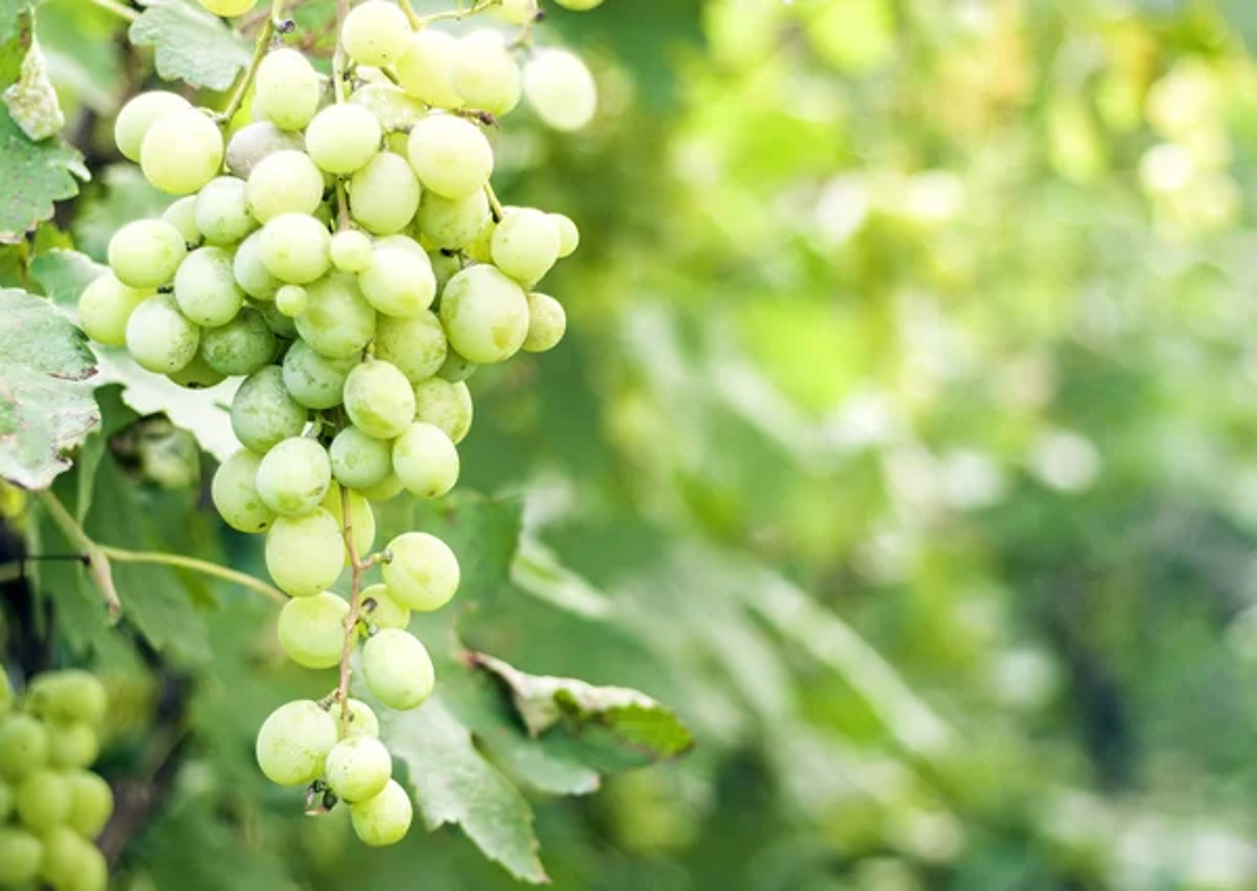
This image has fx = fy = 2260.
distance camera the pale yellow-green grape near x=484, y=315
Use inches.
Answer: It's roughly 18.9 in from the lens.
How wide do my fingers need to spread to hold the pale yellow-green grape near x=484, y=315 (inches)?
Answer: About 0.7 in, judging by the image.
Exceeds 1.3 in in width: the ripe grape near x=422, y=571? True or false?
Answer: false
